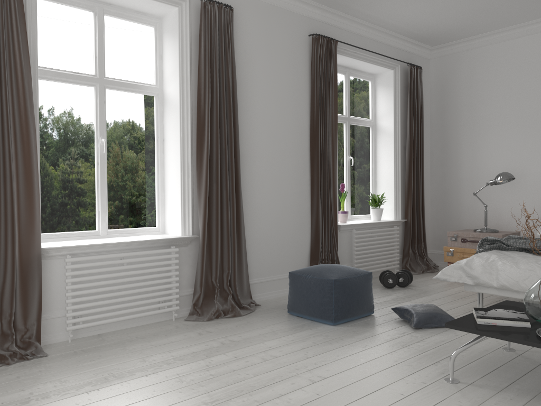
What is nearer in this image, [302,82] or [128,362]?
[128,362]

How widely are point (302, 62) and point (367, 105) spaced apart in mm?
1626

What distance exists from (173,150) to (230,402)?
236 centimetres

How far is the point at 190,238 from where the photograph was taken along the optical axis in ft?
12.9

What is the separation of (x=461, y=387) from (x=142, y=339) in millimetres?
2103

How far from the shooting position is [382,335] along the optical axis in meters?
3.37

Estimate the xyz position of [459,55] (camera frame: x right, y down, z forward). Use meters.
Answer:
(2.52, -1.97, 6.24)

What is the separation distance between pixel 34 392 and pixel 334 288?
2.11m

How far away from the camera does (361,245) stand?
5395 millimetres

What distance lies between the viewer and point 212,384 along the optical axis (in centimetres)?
254

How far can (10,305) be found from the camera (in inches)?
117

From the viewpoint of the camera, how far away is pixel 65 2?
12.0 feet

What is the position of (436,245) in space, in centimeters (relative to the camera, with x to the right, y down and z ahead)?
(232, 59, 654)

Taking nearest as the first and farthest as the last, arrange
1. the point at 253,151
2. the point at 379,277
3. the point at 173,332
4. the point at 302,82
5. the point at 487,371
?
1. the point at 487,371
2. the point at 173,332
3. the point at 253,151
4. the point at 302,82
5. the point at 379,277

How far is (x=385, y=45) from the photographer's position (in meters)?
5.87

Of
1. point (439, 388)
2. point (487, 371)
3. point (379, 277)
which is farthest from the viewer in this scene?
point (379, 277)

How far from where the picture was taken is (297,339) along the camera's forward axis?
331cm

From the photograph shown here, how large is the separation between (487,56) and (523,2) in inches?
41.3

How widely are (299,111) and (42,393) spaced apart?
3.46 meters

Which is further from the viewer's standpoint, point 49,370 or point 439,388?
point 49,370

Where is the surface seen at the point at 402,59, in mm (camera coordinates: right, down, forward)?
(1721, -1873, 6117)

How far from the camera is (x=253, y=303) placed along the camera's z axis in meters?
4.24

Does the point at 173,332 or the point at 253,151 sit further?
the point at 253,151
